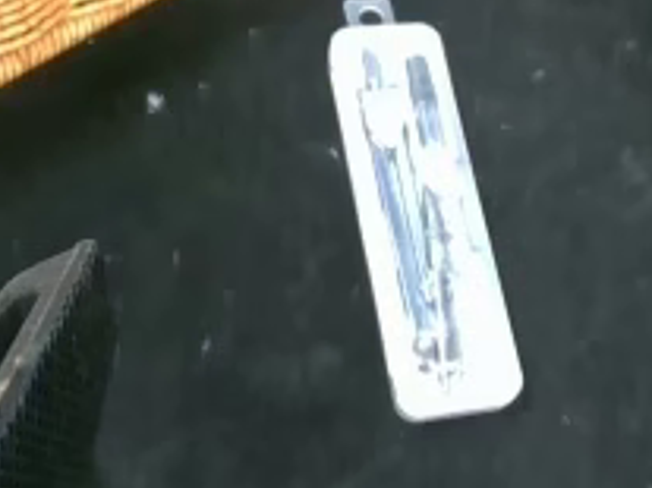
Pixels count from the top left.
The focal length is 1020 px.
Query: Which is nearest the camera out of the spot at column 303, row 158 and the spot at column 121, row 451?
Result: The spot at column 121, row 451.
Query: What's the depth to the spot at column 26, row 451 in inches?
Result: Roughly 3.8 inches.
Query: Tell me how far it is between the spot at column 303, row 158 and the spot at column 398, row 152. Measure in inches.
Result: Roughly 1.1 inches.
